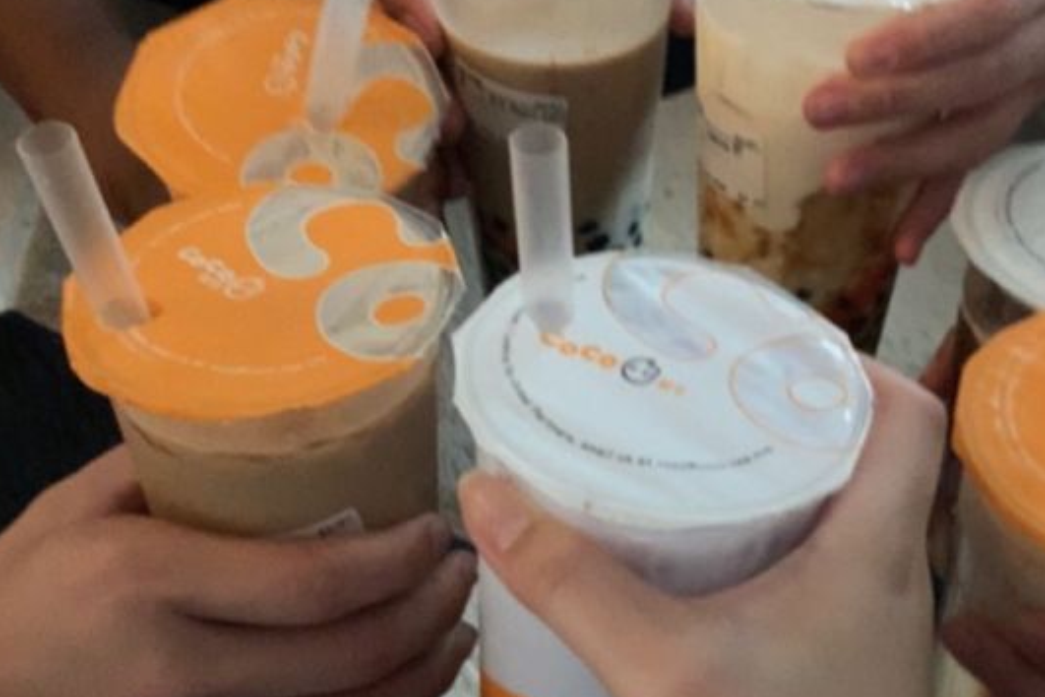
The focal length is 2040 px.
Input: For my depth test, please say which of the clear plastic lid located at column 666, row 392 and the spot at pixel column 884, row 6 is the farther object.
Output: the spot at pixel column 884, row 6
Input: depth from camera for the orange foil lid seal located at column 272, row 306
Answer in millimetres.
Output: 497 mm
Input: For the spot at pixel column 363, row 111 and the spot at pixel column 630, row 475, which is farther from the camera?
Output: the spot at pixel column 363, row 111
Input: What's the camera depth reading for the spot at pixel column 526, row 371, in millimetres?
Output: 476 mm
